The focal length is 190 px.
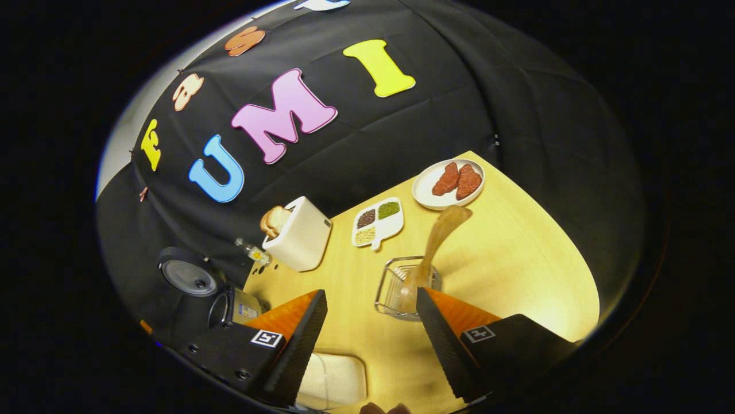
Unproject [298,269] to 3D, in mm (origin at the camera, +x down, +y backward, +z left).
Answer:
(211, -527, 223)

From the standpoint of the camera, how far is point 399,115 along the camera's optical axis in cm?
55.1

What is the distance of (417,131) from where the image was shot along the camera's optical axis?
1.938ft

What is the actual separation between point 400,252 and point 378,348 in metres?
0.233

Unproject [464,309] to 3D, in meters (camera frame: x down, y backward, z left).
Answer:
(0.073, -0.092, -0.063)

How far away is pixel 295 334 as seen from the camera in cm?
7.3

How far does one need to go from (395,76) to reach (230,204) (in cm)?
93.1

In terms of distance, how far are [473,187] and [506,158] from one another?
487 mm

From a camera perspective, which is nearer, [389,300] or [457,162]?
[389,300]

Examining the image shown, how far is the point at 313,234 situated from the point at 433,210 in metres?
0.350

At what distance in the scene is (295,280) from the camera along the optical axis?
52.2 centimetres

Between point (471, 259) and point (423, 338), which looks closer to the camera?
point (423, 338)

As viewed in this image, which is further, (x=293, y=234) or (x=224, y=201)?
(x=224, y=201)

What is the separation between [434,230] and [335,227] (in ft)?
1.599

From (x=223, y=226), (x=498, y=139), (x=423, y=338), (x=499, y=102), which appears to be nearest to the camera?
(x=423, y=338)

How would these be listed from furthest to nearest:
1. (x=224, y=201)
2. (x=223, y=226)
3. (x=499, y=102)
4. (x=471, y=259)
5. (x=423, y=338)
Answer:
(x=223, y=226)
(x=224, y=201)
(x=499, y=102)
(x=471, y=259)
(x=423, y=338)

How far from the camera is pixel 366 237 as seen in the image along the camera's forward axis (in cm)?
47.4

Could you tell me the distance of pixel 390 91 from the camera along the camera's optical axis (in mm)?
493

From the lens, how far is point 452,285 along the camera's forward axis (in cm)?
26.3

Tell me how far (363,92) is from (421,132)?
0.866 feet

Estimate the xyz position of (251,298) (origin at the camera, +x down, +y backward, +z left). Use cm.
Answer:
(30.7, -42.3, 36.3)

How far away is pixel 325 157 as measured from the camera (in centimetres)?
63.1

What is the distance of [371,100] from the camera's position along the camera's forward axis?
0.514 metres
